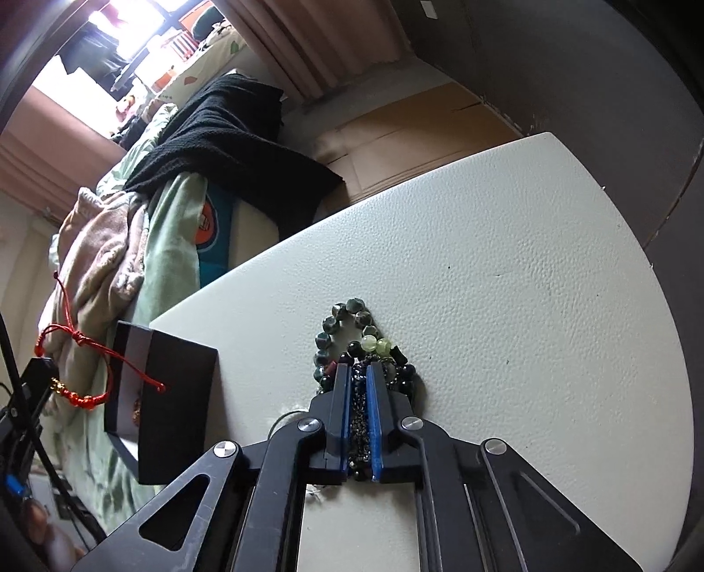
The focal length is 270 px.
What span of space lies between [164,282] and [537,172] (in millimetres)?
440

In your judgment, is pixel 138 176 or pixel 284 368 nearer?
pixel 284 368

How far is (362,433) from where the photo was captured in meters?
0.109

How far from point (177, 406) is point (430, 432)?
0.566ft

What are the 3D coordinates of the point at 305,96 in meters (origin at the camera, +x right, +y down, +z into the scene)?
(-0.259, -1.050, 1.067)

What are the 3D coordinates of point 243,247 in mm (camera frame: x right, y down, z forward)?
(-243, -119, 542)

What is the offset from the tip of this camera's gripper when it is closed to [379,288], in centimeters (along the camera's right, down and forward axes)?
(1.2, -4.4, 1.9)

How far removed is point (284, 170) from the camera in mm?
654

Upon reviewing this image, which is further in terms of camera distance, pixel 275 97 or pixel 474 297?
pixel 275 97

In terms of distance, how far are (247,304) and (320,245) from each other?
7.1cm

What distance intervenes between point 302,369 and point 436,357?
7.7cm

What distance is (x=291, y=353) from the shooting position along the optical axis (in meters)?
0.160

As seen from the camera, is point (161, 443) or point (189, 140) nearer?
point (161, 443)

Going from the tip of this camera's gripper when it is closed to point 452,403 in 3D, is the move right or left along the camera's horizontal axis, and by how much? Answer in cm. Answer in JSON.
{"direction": "right", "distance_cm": 4.3}

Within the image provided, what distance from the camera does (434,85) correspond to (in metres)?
0.839

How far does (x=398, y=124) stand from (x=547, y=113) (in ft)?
1.807

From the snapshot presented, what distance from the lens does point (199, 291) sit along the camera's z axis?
22.7 centimetres

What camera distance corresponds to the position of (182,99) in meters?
0.906

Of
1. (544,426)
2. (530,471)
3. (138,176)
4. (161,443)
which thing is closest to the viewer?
(530,471)

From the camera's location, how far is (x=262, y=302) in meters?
0.185

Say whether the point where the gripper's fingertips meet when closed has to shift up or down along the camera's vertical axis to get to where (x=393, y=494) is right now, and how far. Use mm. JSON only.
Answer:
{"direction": "down", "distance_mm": 58}

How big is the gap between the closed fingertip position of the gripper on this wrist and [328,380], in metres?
0.015

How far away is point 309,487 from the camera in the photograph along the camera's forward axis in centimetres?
12.7

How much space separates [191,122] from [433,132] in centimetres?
77.6

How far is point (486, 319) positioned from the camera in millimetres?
118

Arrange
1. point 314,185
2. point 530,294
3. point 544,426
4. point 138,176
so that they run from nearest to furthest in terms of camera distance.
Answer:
point 544,426 → point 530,294 → point 138,176 → point 314,185

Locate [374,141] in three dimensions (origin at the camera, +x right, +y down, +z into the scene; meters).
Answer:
(0.067, -0.581, 0.850)
